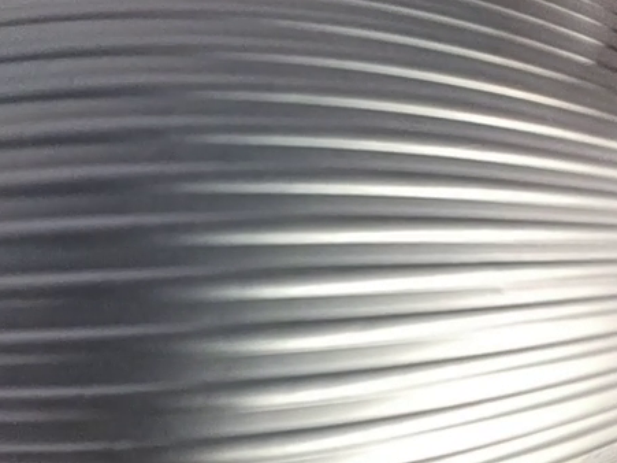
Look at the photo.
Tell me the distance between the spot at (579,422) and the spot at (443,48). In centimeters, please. Somewhere around 4.7 cm.
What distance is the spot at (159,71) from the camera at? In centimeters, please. It's about 4.1 cm away.
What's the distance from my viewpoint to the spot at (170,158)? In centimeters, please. I'd estimate 3.9 cm.
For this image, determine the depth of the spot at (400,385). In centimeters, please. I'd say 3.9 cm.
